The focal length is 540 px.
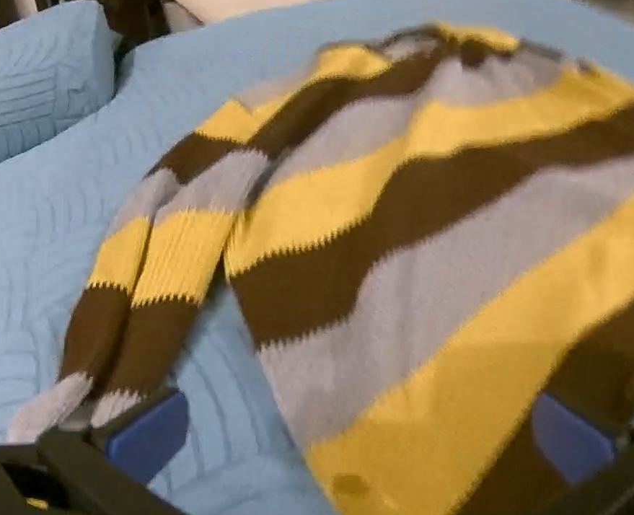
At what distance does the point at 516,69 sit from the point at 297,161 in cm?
28.6

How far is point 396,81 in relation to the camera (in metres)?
0.509

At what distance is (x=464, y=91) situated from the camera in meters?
0.482

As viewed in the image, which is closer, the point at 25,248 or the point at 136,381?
the point at 136,381

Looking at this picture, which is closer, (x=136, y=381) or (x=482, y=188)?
(x=136, y=381)

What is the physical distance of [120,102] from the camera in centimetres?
65.1

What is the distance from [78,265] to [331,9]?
65.6 centimetres

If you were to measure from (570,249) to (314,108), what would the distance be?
25.5 cm

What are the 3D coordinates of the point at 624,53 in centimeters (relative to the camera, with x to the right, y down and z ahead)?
(42.5, -29.4, 62.0)

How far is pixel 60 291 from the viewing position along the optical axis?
14.21 inches

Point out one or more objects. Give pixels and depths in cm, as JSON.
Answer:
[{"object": "striped sweater", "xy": [407, 223], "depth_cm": 34.9}]

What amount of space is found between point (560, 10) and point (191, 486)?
90.0 cm

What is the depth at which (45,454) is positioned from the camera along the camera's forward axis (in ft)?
0.253

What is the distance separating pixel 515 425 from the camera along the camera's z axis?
0.235 metres

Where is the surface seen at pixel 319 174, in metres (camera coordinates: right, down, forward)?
(0.002, -0.062, 0.397)

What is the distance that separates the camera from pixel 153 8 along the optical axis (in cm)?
192.5

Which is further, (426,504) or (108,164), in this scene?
(108,164)

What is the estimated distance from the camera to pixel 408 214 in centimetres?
35.5
